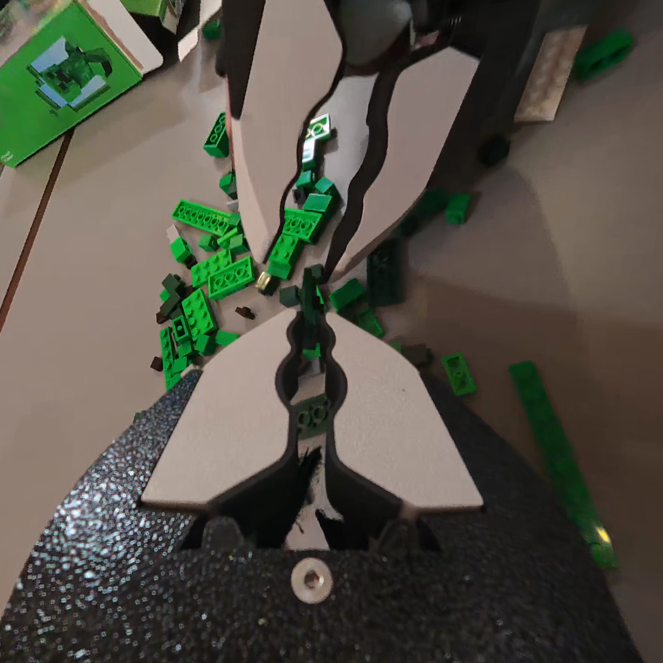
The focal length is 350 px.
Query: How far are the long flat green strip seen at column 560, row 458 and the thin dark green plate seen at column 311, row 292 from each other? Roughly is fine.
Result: 10 centimeters
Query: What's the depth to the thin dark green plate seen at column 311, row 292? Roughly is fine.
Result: 14 centimeters
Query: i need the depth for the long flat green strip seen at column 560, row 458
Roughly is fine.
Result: 12 centimeters
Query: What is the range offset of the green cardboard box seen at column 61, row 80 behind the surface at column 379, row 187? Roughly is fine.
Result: 22 centimeters
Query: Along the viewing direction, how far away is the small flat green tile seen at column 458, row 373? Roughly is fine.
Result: 14 centimeters
